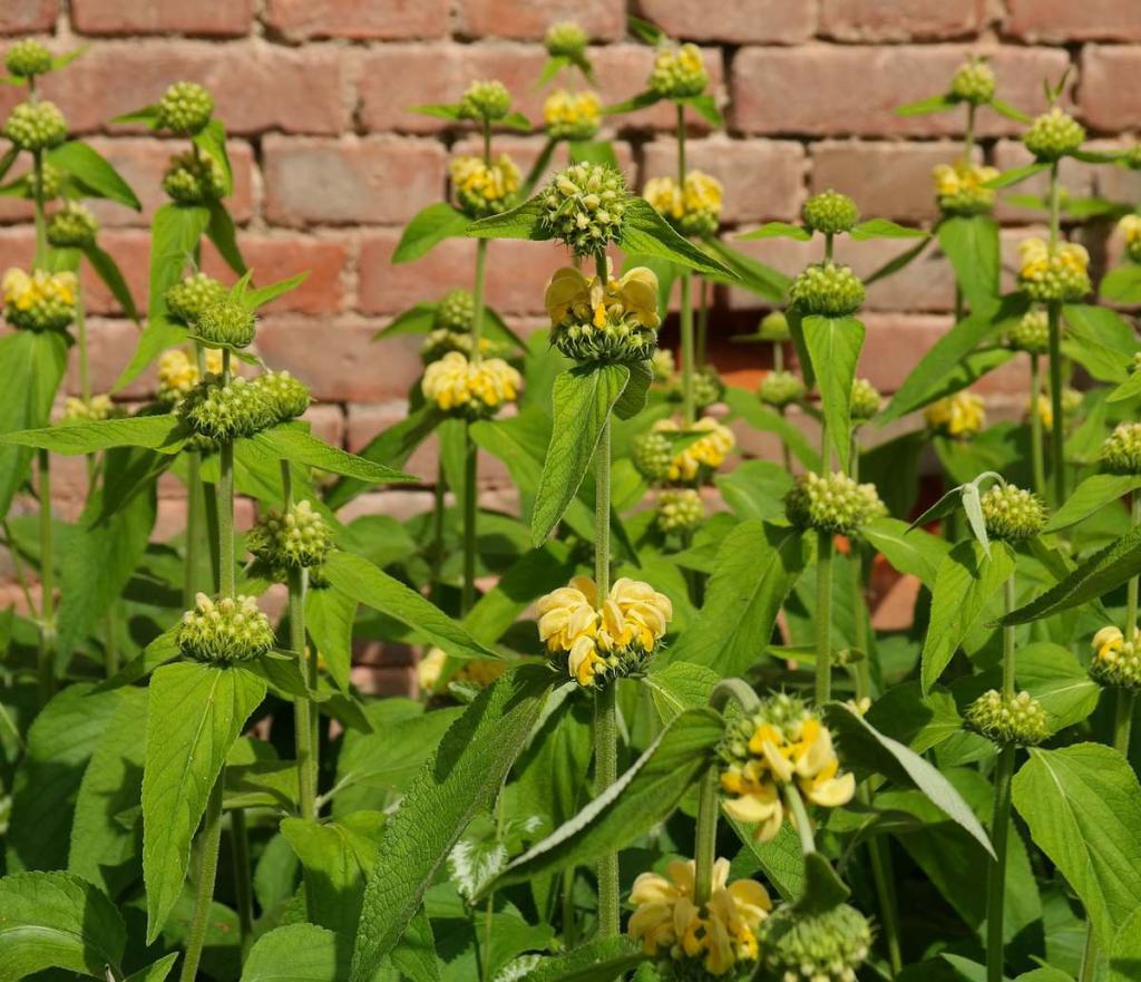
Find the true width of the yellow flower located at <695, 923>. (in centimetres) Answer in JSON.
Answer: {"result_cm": 4.6}
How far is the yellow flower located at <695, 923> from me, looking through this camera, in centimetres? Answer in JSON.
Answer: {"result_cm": 81.9}
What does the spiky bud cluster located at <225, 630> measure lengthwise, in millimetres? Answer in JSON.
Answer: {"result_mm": 40}
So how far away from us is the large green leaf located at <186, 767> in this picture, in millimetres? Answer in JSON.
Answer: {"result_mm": 929}
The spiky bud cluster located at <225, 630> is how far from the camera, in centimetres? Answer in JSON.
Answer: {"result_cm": 97.4}
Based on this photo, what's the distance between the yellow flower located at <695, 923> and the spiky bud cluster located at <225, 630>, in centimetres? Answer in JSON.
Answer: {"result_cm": 26.0}
